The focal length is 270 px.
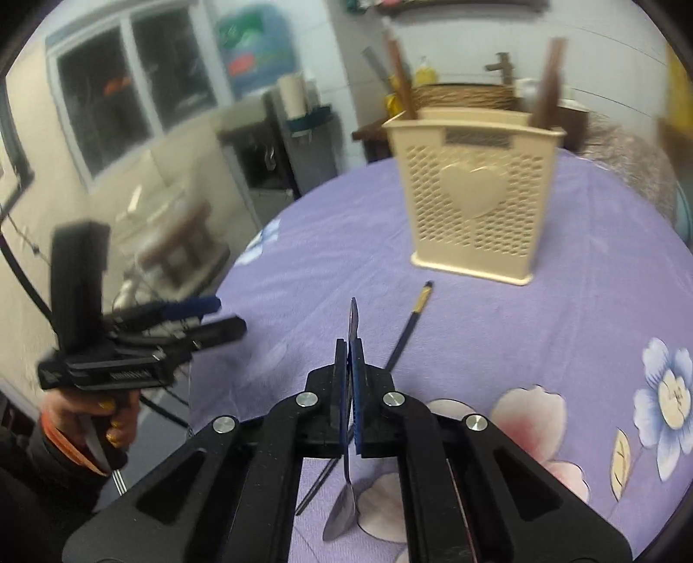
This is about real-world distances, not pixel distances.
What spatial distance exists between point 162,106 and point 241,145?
422 millimetres

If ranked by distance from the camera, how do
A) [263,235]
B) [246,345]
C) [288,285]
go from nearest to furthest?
[246,345] < [288,285] < [263,235]

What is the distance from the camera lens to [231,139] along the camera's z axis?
953 mm

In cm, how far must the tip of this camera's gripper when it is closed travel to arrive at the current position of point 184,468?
9.4

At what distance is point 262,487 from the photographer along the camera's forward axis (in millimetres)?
43

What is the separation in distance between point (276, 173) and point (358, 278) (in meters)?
0.876

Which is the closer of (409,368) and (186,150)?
(409,368)

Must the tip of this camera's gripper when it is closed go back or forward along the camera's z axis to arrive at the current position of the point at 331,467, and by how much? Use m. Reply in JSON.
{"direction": "forward", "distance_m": 0.030}

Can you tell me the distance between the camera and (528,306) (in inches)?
8.30

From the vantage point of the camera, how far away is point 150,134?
724 mm

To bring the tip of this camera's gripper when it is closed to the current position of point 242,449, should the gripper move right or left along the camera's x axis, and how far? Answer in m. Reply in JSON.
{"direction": "left", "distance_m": 0.032}

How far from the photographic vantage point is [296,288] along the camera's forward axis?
308 mm

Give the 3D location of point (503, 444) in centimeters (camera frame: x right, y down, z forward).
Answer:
(4.3, 4.6, 5.4)

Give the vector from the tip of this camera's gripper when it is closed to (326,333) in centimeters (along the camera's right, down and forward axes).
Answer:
(-2.1, 1.5, 12.1)

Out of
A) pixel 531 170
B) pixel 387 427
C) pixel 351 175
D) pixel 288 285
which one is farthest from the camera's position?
pixel 351 175

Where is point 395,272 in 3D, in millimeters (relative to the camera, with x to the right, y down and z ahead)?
(52, -8, 288)

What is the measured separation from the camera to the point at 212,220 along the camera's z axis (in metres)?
1.061

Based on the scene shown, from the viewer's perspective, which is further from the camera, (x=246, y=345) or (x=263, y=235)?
(x=263, y=235)

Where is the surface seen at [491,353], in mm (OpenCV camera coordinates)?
(120, 61, 193)

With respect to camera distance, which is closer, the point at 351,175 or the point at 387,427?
the point at 387,427

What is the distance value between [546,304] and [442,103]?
736 mm

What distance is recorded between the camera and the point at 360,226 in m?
0.369

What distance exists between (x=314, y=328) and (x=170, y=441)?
3.615 ft

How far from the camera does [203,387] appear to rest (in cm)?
23.4

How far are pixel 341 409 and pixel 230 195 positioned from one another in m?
1.226

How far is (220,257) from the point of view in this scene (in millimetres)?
673

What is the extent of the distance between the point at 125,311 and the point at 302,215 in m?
0.321
